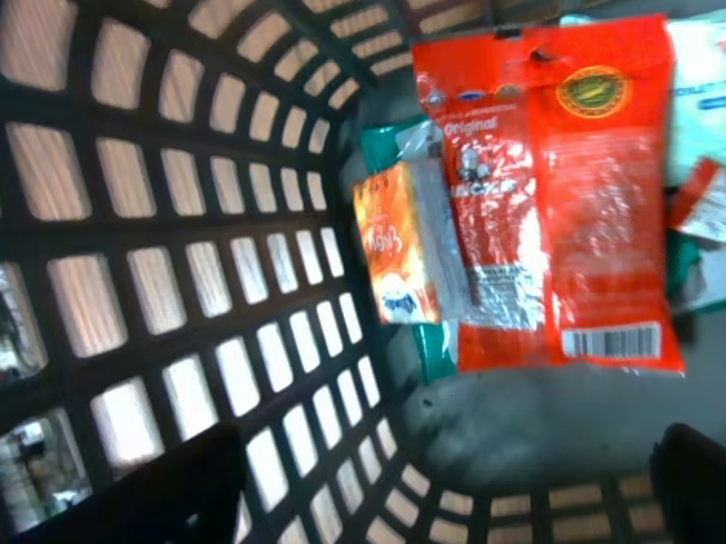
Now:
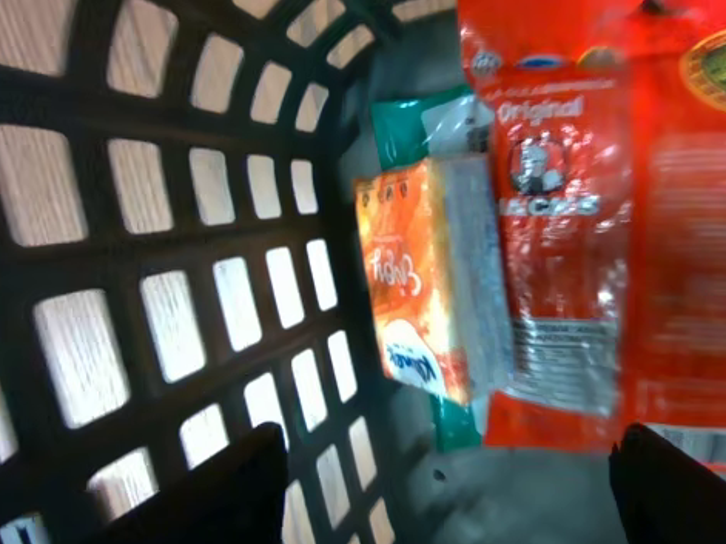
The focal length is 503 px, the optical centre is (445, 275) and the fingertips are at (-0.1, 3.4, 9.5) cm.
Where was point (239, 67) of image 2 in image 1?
[276, 110]
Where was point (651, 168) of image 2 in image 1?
[543, 157]
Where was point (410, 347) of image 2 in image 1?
[397, 290]
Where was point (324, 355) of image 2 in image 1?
[337, 308]
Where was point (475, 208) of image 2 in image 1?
[434, 194]
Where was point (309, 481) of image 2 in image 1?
[333, 390]
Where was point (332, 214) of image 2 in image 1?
[335, 210]
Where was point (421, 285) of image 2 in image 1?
[402, 244]
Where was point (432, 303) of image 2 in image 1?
[410, 255]
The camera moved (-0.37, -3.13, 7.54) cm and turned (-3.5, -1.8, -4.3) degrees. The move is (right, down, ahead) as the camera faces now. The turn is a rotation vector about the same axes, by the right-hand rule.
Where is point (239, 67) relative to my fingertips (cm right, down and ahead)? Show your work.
In image 1: (276, 110)
Lens distortion: small
Corrected for the turn = (276, 110) rotated by (3.5, 1.8, 4.3) degrees = (304, 65)
Parallax in x = 304 - 239 = 65 px
Pixels from centre = 304 - 445 = -141 px
Depth = (focal length × move right - pixels from centre × move ahead) / parallax = (503 × (-0.37) - (-141) × 7.54) / 65 = (-186.11 - (-1063.14)) / 65 = 877.03 / 65 = 13.5 cm
Right of the camera = (x - centre x) × depth / focal length = (239 - 445) × 13.5 / 503 = -5.5 cm
Down from the camera = (y - centre y) × depth / focal length = (67 - 275) × 13.5 / 503 = -5.6 cm
From the fingertips = (right, down, depth) - fingertips = (-5.5, -5.6, 13.5) - (-0.1, 3.4, 9.5) = (-5.4, -9.0, 4.0) cm
Is that point where the fingertips would close? no
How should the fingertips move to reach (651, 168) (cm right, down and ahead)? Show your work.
In image 1: (543, 157)
Lens distortion: small
Corrected for the turn = (543, 157) rotated by (3.5, 1.8, 4.3) degrees = (571, 132)
Parallax in x = 571 - 651 = -80 px
Pixels from centre = 571 - 445 = 126 px
Depth = (focal length × move right - pixels from centre × move ahead) / parallax = (503 × (-0.37) - 126 × 7.54) / (-80) = (-186.11 - 950.04) / (-80) = -1136.15 / (-80) = 14.2 cm
Right of the camera = (x - centre x) × depth / focal length = (651 - 445) × 14.2 / 503 = 5.8 cm
Down from the camera = (y - centre y) × depth / focal length = (168 - 275) × 14.2 / 503 = -3.0 cm
From the fingertips = (right, down, depth) - fingertips = (5.8, -3.0, 14.2) - (-0.1, 3.4, 9.5) = (5.9, -6.4, 4.7) cm
Is that point where the fingertips would close? no
